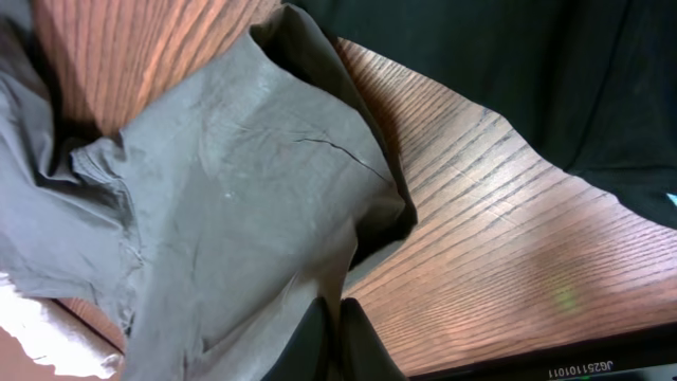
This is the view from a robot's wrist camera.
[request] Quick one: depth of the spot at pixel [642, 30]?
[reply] approx. 123 mm
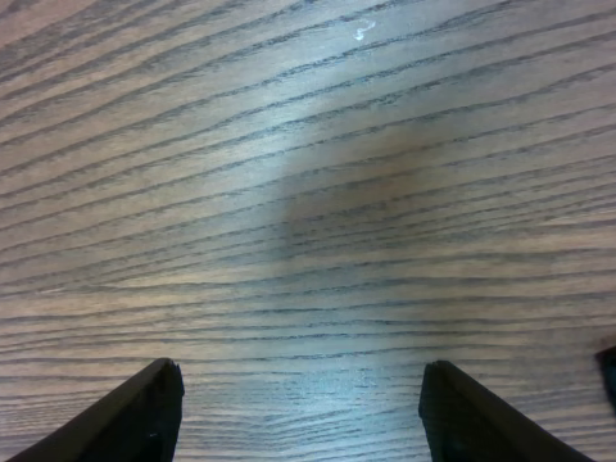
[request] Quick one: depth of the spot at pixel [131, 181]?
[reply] approx. 168 mm
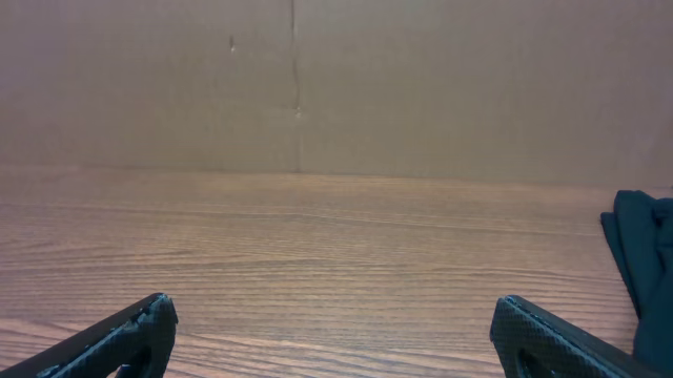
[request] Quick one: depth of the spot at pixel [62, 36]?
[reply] approx. 558 mm
